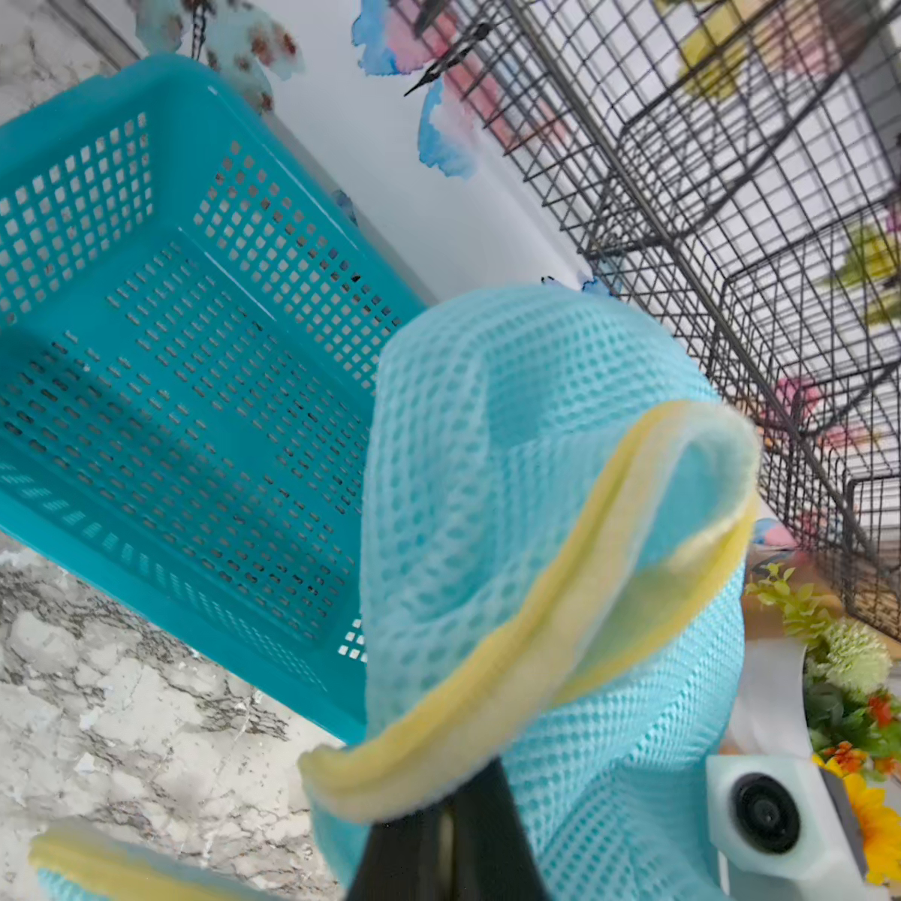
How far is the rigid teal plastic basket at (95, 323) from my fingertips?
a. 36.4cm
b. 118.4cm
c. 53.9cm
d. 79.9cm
a.
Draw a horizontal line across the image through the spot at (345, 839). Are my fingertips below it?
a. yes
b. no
b.
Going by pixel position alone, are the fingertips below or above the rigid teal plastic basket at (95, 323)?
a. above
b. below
b.
